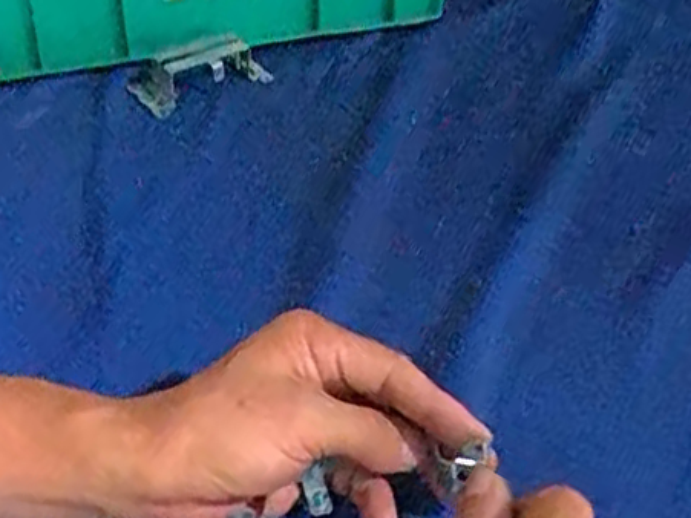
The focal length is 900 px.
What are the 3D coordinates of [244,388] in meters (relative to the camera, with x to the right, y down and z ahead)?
(-0.039, 0.049, 0.340)

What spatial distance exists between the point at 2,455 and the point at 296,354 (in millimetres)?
123

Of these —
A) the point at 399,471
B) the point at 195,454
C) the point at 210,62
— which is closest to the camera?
the point at 195,454

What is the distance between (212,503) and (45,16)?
0.477m

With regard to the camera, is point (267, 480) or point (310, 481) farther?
point (310, 481)

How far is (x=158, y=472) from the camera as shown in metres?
0.330

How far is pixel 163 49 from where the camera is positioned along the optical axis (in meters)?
0.705

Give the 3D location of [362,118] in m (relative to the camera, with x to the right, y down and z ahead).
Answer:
(0.013, -0.109, 0.696)

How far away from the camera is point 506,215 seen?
1.909 ft

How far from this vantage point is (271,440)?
33.3 centimetres

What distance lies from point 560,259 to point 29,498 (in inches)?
13.96

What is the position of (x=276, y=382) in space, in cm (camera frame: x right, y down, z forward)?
(-2.7, 4.7, 34.3)

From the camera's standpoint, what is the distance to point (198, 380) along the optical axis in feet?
1.151

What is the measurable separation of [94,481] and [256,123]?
41.0 cm

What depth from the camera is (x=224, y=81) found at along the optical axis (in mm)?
695

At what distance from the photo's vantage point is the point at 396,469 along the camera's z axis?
0.368 meters

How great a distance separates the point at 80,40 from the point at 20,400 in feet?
1.347

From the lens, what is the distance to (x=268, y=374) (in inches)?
13.60

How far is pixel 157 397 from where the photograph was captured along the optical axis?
0.349 m

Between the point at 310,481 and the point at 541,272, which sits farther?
the point at 541,272

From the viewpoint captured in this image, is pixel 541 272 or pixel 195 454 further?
pixel 541 272

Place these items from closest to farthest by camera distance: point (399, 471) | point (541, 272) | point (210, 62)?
point (399, 471) → point (541, 272) → point (210, 62)

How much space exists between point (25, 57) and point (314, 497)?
1.518ft
